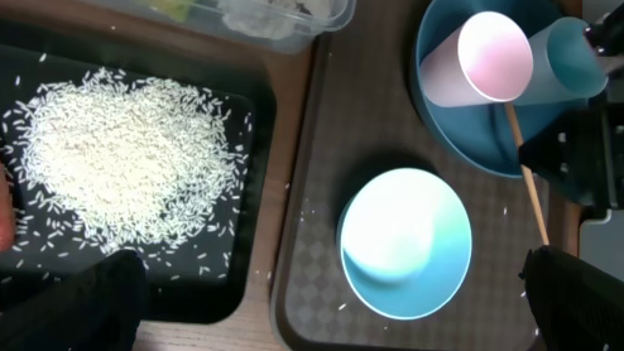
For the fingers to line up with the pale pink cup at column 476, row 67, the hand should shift 12 centimeters to the right.
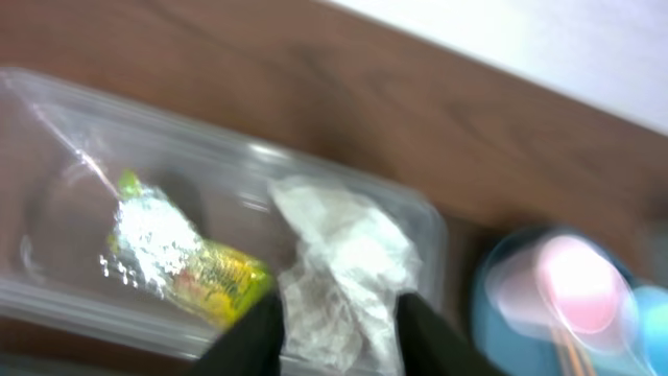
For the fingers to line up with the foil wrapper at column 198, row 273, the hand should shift 11 centimeters to the left.
